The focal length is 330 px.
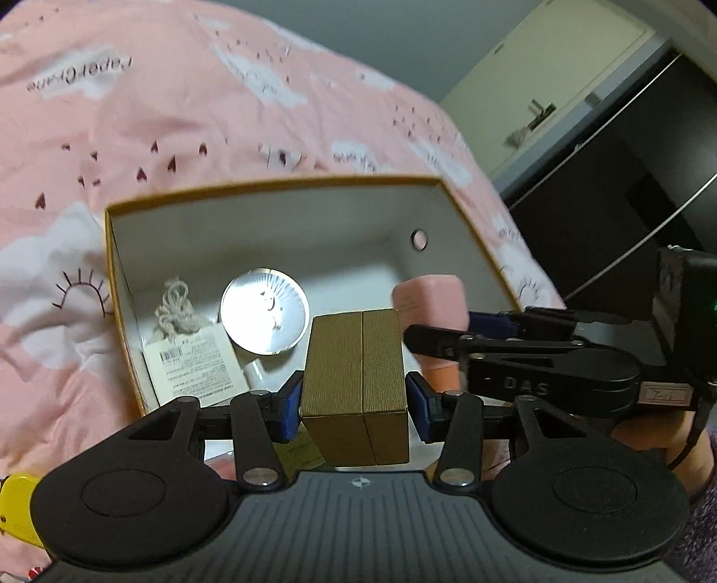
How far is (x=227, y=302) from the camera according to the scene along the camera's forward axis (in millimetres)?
251

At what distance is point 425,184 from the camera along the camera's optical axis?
31.1cm

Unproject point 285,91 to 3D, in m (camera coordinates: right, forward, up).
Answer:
(-0.151, 0.570, 0.422)

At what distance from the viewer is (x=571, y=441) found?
0.063 m

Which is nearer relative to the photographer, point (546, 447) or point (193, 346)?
point (546, 447)

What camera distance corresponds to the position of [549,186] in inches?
70.93

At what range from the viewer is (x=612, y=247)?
150.7 cm

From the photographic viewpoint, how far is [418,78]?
6.777 ft

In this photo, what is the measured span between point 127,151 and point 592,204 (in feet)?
7.047

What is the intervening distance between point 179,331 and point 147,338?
3.3 cm

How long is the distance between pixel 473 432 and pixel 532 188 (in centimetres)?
226.0

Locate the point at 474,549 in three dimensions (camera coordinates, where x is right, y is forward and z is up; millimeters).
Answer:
(19, 41, -40)

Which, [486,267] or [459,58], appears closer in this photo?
[486,267]

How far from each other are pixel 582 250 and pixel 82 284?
213.9 centimetres

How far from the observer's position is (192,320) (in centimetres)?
22.8

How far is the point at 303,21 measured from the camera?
4.679 feet

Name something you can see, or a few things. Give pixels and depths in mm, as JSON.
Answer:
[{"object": "box", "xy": [269, 183], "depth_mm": 212}, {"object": "white card", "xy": [197, 363], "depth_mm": 217}]

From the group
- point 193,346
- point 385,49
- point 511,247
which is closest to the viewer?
point 193,346
